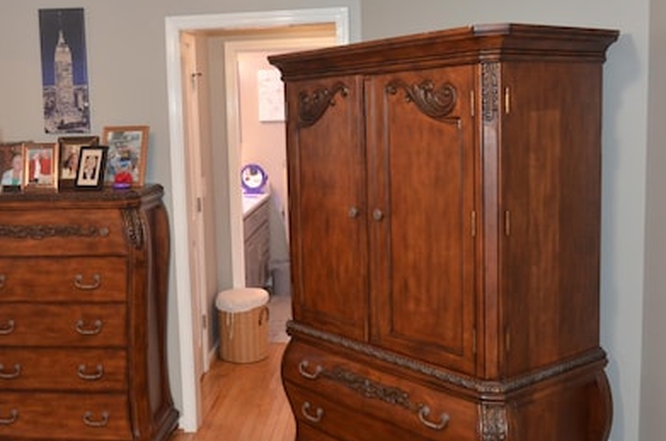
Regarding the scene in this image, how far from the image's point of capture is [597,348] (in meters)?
2.68

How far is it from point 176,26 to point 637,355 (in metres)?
2.45

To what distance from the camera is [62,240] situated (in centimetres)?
330

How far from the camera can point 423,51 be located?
2399 mm

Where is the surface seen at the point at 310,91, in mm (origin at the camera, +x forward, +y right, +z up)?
(2877, -87, 501)

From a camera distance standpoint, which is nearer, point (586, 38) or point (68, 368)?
point (586, 38)

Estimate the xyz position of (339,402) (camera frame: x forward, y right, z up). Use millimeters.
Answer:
(2918, 23, -705)

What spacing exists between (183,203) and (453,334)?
5.59 feet

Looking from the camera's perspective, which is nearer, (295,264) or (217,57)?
(295,264)

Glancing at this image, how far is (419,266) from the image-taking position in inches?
102

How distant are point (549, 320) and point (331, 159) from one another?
96 centimetres

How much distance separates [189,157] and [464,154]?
6.45ft

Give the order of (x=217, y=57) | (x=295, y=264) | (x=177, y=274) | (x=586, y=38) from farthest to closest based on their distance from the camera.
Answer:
1. (x=217, y=57)
2. (x=177, y=274)
3. (x=295, y=264)
4. (x=586, y=38)

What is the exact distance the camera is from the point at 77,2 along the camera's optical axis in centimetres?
356

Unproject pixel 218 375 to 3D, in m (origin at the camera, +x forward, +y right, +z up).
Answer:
(4.68, -0.72, -0.98)

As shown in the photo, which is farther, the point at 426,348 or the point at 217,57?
the point at 217,57

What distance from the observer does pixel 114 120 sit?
3.61 meters

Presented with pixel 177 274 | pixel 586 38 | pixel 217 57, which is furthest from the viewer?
pixel 217 57

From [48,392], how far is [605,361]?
242 cm

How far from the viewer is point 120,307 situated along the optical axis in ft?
11.0

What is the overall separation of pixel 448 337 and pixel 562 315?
39 centimetres

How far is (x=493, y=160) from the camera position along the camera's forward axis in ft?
7.58

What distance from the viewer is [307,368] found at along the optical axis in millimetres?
3050
